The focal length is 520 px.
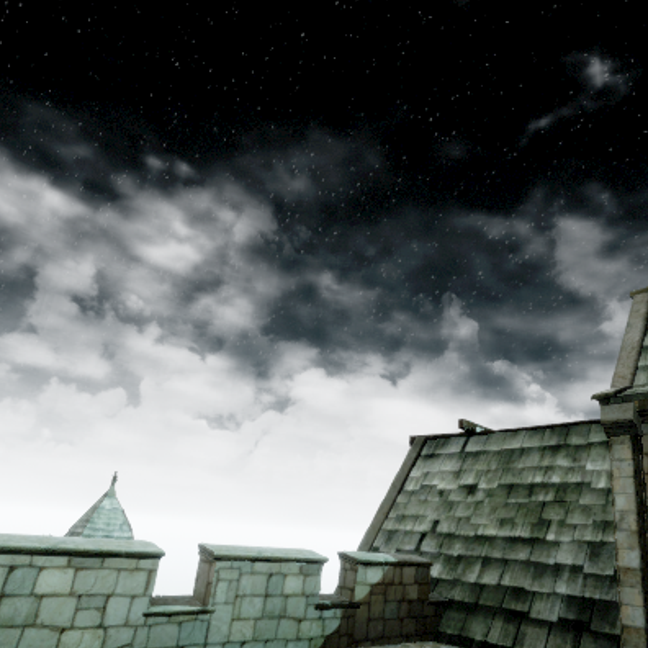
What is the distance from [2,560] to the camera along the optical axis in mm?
7361

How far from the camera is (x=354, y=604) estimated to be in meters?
10.3

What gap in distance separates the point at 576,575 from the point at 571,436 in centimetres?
418

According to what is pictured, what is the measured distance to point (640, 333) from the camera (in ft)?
34.6

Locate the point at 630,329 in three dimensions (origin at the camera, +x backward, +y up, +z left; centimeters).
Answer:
(-1085, -16, -694)

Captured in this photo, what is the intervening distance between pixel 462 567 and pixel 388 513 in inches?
152

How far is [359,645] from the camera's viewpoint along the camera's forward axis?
33.3 feet

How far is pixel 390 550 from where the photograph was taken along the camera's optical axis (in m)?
14.6

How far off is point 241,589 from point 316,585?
1.60 meters

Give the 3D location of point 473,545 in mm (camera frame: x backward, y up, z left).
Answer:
(-12635, -5707, -3875)

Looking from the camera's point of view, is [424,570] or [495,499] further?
[495,499]

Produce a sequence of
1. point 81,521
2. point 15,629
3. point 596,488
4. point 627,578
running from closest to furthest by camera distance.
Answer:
point 15,629 < point 627,578 < point 596,488 < point 81,521

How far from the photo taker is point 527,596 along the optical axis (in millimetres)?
10507

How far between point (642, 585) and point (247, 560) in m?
6.74

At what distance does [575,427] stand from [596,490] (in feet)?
7.77

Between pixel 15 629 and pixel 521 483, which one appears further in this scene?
pixel 521 483

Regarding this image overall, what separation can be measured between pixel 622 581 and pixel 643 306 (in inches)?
245

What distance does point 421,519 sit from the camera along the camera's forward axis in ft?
48.3

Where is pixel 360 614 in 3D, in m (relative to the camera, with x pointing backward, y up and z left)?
(-10.33, -5.94, -0.81)

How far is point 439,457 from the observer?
54.3 ft

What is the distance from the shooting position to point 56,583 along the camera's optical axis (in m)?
7.62

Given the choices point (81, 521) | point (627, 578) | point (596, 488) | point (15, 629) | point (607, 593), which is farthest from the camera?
point (81, 521)

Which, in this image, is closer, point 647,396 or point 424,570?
point 647,396
